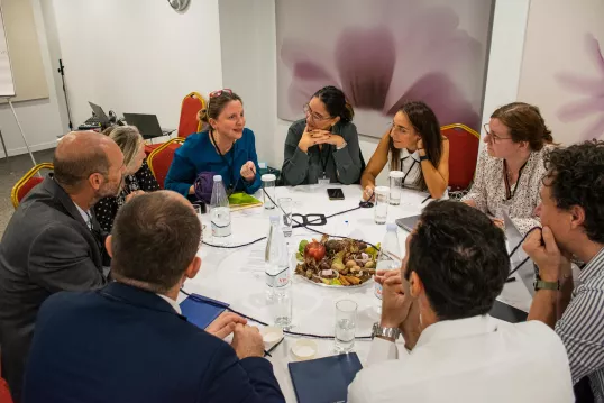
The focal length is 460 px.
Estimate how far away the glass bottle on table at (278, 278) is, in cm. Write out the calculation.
Edge pixels: (275, 215), (280, 327)
True size ≈ 38.3 cm
Size in pixels = √((280 - 275)² + (327 - 215)²) = 112 px
Depth = focal length · true size / size in pixels = 460 · 38.3 / 112 = 157.3 cm
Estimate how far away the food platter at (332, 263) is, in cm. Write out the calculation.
Edge pixels: (295, 255), (376, 265)
True size ≈ 31.3 cm
Size in pixels = √((376 - 295)² + (265 - 255)²) = 82 px
Depth = focal length · true size / size in pixels = 460 · 31.3 / 82 = 175.6 cm
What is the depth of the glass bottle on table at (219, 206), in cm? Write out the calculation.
Edge pixels: (217, 175), (222, 237)
True size ≈ 29.3 cm
Size in pixels = √((222 - 217)² + (237 - 175)²) = 62 px
Depth = focal length · true size / size in pixels = 460 · 29.3 / 62 = 217.4 cm
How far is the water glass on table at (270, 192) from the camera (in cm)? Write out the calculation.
Edge pixels: (268, 173), (268, 209)
True size ≈ 19.6 cm
Size in pixels = 209 - 173 = 36 px
Depth = focal length · true size / size in pixels = 460 · 19.6 / 36 = 250.4 cm
